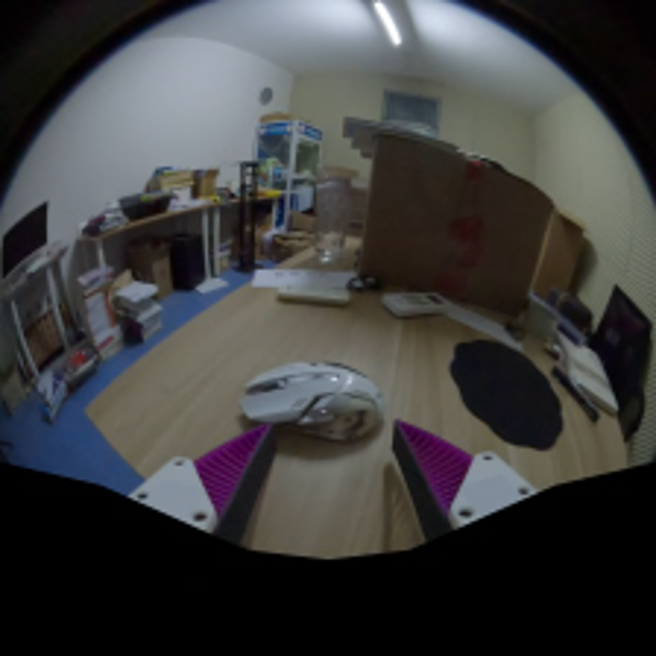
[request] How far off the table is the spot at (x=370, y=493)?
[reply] 0.0 centimetres
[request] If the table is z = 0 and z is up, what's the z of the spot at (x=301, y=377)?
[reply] 3.6 centimetres
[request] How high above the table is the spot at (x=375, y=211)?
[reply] 15.1 centimetres
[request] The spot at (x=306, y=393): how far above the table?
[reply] 3.6 centimetres
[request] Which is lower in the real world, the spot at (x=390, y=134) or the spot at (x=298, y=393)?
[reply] the spot at (x=298, y=393)
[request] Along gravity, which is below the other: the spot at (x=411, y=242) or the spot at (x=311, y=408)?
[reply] the spot at (x=311, y=408)
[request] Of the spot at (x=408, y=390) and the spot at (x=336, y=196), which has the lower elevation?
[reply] the spot at (x=408, y=390)
